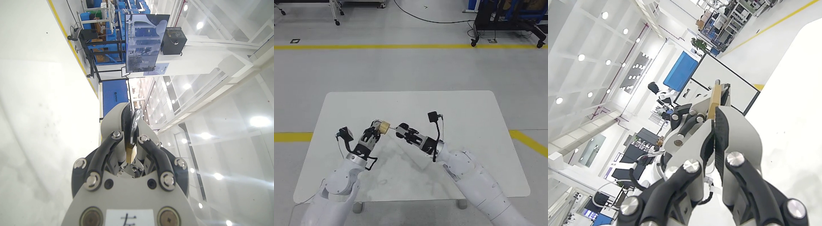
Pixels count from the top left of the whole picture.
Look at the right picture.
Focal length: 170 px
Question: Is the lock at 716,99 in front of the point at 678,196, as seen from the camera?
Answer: nope

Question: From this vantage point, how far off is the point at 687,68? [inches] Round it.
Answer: about 82 inches

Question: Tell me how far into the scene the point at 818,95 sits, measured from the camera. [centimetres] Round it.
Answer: about 32 centimetres

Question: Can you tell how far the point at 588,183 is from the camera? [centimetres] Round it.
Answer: about 440 centimetres

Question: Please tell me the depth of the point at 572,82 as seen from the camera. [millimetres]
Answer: about 4661 millimetres

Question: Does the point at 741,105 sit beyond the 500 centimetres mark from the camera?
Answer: nope

